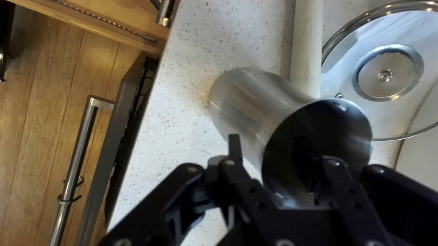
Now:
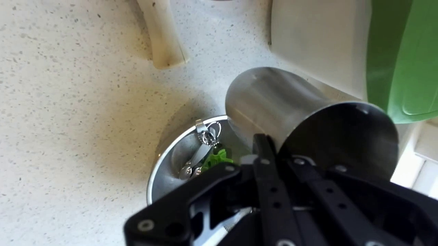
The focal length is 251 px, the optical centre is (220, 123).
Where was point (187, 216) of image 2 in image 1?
on the gripper
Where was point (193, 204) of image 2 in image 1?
on the gripper
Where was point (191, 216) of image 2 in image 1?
on the gripper
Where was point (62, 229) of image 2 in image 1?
out of view
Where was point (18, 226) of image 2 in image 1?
out of view
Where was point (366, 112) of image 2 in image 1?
moved
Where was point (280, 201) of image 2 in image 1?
on the gripper
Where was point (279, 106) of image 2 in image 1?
moved
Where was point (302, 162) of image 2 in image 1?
on the gripper
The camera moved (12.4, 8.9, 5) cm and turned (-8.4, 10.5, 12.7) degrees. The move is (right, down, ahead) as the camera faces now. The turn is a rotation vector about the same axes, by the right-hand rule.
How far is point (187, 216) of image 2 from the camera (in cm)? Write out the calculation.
Match in image 1: it moves with the camera, so can't triangulate
Depth by eye ≈ 9.1 cm
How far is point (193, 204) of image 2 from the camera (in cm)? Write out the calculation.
Match in image 1: it moves with the camera, so can't triangulate
Depth by eye ≈ 9.5 cm
